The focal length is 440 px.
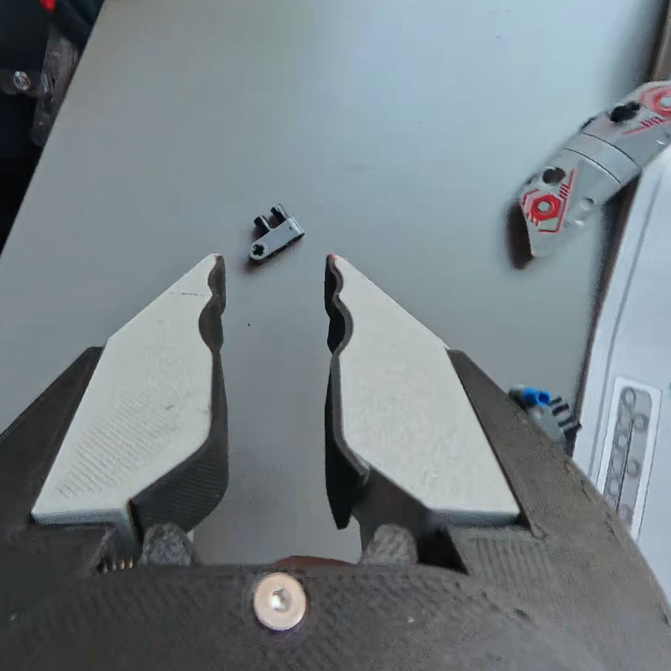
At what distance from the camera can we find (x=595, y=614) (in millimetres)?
60

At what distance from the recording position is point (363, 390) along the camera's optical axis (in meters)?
0.087

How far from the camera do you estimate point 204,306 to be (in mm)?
103

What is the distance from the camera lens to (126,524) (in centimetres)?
6.1

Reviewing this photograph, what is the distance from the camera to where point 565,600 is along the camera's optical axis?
0.201 ft

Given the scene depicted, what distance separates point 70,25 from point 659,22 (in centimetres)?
29.6

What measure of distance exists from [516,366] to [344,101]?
5.03 inches

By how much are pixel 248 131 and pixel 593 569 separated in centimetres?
17.5

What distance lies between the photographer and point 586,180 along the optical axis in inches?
6.74

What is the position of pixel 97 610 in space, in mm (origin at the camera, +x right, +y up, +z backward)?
(-27, -30, -48)

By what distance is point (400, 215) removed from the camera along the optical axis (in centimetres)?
17.8

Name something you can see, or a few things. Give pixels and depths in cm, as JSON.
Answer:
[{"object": "small dark connector", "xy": [274, 234], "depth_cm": 16.6}, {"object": "grey table", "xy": [377, 7], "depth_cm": 18.5}]

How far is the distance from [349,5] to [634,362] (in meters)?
0.186

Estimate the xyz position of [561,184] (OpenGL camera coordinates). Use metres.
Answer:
(0.082, 0.058, -0.173)

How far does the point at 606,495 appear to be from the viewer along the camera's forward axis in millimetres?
175
